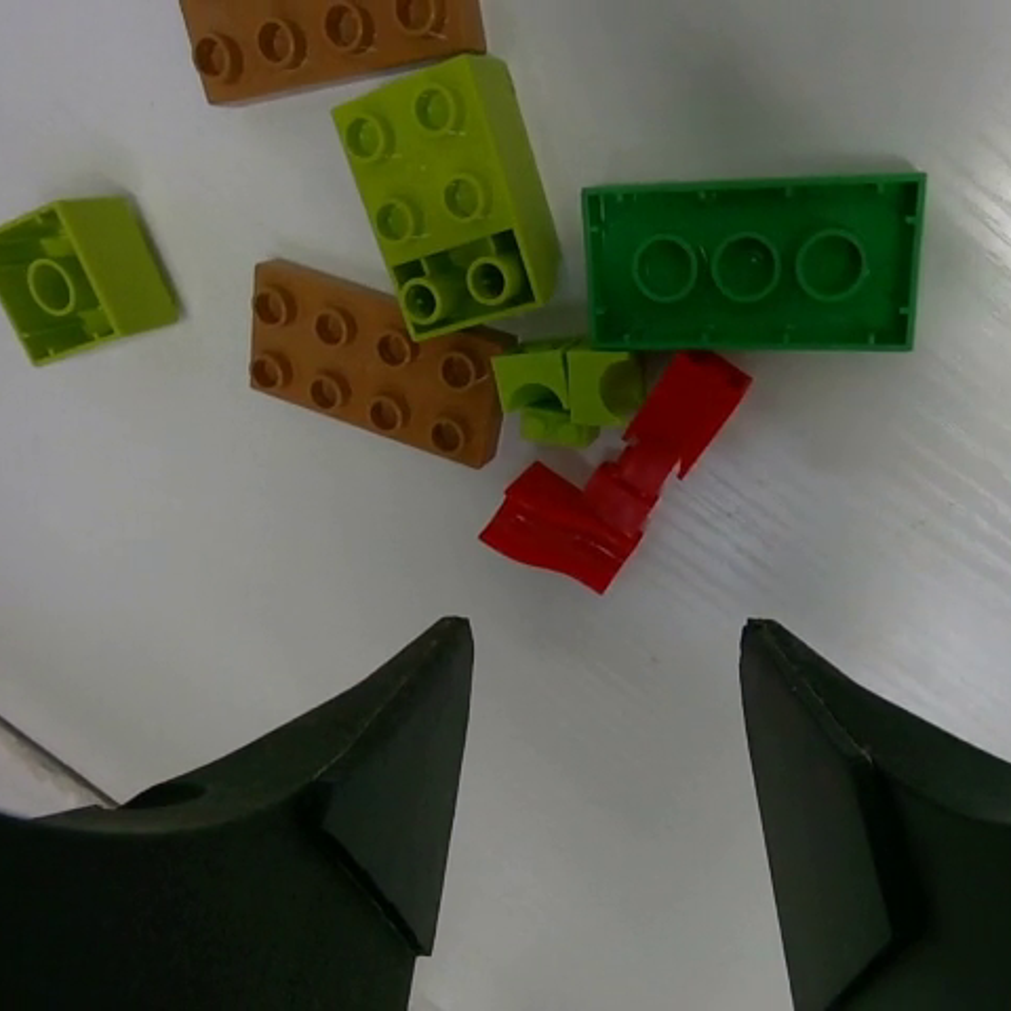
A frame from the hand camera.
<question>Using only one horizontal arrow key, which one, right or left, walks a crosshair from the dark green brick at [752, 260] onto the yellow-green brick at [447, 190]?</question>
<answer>left</answer>
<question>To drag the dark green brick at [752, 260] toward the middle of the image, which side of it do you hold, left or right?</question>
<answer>left</answer>
